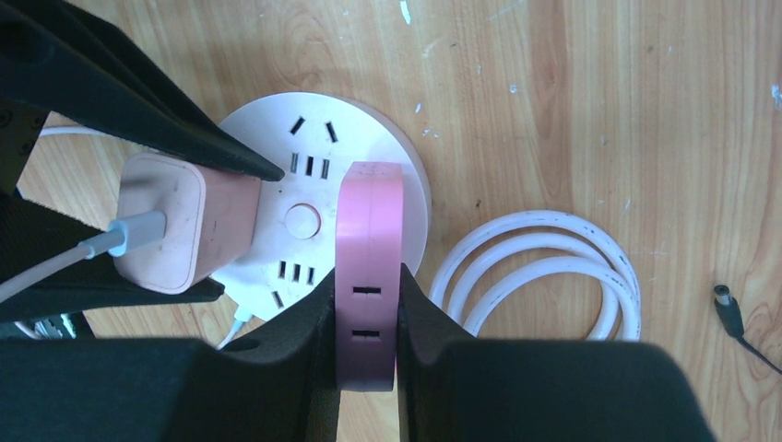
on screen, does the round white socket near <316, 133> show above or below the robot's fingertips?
In the shot, the round white socket near <316, 133> is above the robot's fingertips.
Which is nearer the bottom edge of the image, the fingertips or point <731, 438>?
Point <731, 438> is closer to the bottom edge than the fingertips.
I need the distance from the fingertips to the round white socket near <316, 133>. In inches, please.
It measures 2.2 inches.
